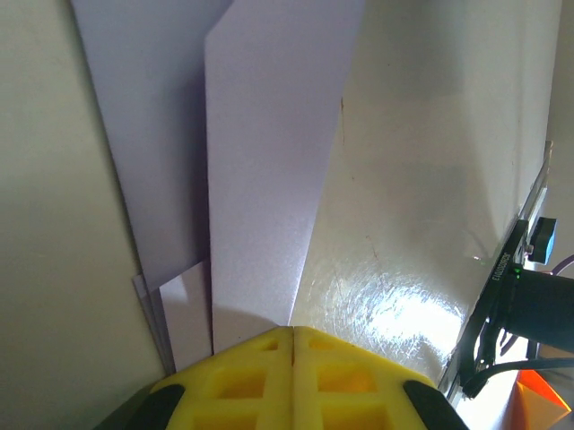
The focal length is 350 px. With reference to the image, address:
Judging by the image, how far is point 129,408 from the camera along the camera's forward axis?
0.065 meters

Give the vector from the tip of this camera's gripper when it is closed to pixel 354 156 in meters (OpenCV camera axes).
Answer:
(0.020, -0.053, 0.017)

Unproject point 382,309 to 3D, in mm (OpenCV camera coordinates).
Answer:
(39, 39, 145)

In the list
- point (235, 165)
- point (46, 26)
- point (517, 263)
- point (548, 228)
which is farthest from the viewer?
point (548, 228)

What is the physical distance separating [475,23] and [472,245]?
140mm

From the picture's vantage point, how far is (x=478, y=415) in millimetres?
364

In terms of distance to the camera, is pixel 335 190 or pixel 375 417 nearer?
pixel 375 417

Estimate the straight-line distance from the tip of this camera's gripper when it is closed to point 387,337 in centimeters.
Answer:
7.7

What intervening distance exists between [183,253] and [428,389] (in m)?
0.051

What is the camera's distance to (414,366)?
190mm

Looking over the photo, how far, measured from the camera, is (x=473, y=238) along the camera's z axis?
246mm

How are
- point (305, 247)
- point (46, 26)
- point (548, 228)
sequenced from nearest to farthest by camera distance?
point (46, 26)
point (305, 247)
point (548, 228)

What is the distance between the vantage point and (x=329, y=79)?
0.292 ft

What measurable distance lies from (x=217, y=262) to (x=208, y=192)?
1.4cm

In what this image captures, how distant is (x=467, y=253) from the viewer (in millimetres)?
237

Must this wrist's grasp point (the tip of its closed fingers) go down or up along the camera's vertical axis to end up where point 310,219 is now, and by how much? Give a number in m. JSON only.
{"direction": "up", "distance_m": 0.034}

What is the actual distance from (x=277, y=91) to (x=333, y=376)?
0.061m

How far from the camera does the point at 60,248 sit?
0.053 meters

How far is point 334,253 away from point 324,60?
0.056 metres

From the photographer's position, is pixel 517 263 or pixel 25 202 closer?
pixel 25 202

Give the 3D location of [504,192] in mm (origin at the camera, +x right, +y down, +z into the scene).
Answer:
(189, -19, 304)

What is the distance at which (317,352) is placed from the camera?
7.6 cm

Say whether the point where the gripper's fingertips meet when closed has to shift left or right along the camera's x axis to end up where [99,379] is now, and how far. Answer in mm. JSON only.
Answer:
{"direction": "left", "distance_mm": 34}

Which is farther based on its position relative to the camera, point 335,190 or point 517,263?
point 517,263

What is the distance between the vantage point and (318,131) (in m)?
0.089

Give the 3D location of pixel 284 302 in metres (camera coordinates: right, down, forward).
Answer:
(-0.001, 0.022, 0.090)
